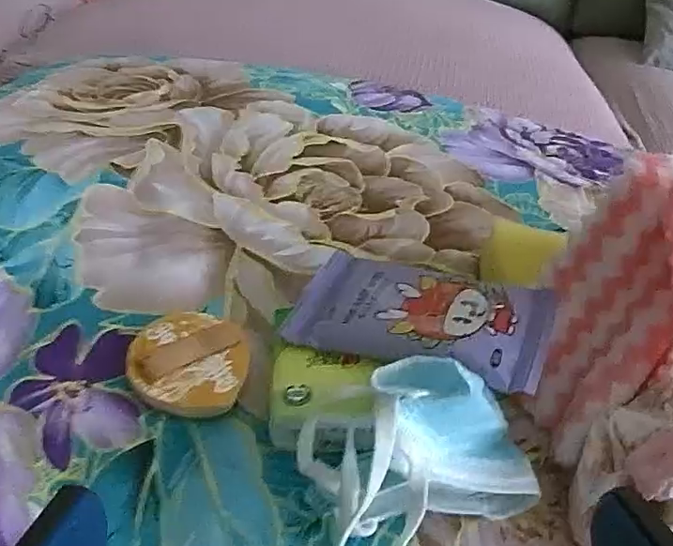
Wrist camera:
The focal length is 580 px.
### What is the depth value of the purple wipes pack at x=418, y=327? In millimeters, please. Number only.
221

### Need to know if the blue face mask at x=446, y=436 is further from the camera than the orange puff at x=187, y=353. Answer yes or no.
No.

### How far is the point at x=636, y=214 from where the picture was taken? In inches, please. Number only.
8

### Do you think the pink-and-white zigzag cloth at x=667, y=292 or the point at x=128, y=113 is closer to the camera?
pink-and-white zigzag cloth at x=667, y=292

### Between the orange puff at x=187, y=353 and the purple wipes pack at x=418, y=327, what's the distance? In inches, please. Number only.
4

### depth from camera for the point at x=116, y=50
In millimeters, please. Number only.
555

